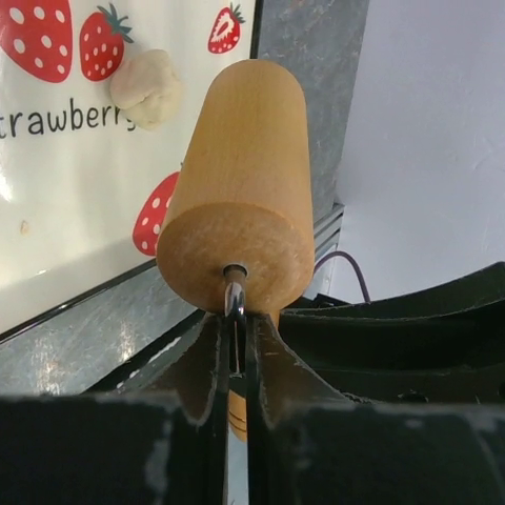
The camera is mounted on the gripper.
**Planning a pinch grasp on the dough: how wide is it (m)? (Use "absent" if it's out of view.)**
0.039 meters

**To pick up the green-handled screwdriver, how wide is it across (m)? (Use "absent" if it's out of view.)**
absent

